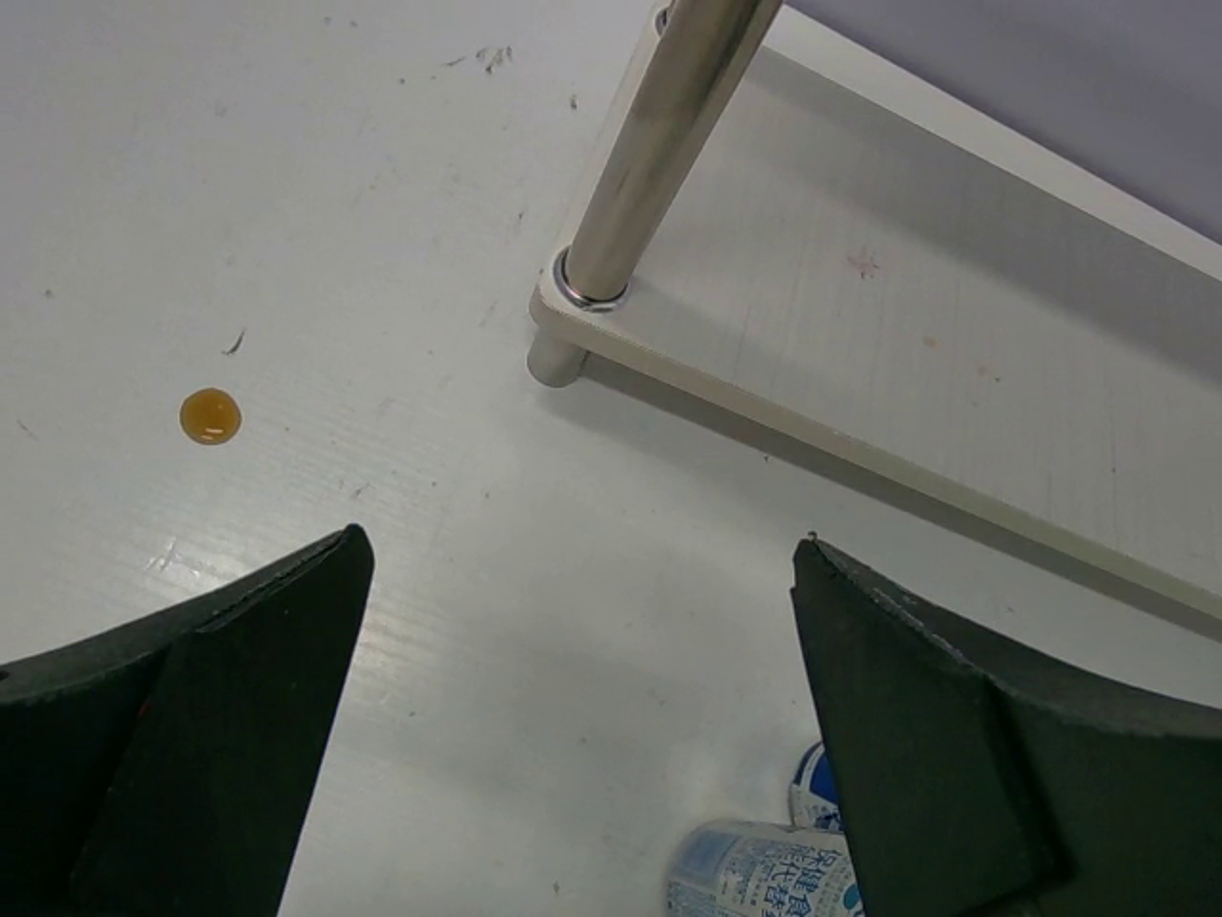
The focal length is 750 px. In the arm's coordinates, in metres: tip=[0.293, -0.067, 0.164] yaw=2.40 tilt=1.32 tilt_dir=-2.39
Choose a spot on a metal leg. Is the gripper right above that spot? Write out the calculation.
Metal leg: pixel (711, 39)
Where the gripper would land: (462, 668)
Offset right in the image ≈ 0.021 m
Offset up in the image ≈ 0.125 m
Image right, in the arm's axes = (cos(yaw), sin(yaw)) = (cos(2.40), sin(2.40)) = (-0.737, 0.675)
Image up, in the arm's axes = (-sin(yaw), cos(yaw)) = (-0.675, -0.737)
Move = offset right × image right + offset up × image up = 0.021 × (-0.737, 0.675) + 0.125 × (-0.675, -0.737) = (-0.100, -0.078) m
Target = tip + move = (0.293, -0.067) + (-0.100, -0.078) = (0.193, -0.145) m
Distance to move = √((-0.100)² + (-0.078)²) = 0.127 m
Lined up (within 0.02 m)? 0.127 ≥ 0.02, so no
